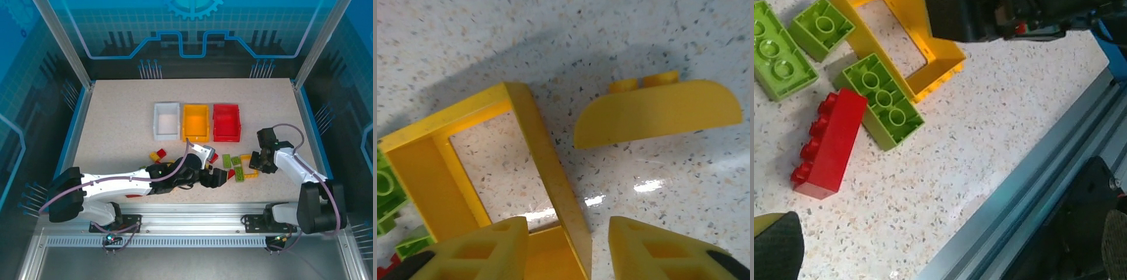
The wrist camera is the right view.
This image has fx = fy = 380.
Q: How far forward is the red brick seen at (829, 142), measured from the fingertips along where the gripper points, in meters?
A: 0.120 meters
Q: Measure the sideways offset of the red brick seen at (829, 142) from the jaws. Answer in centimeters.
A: 7.4 centimeters left
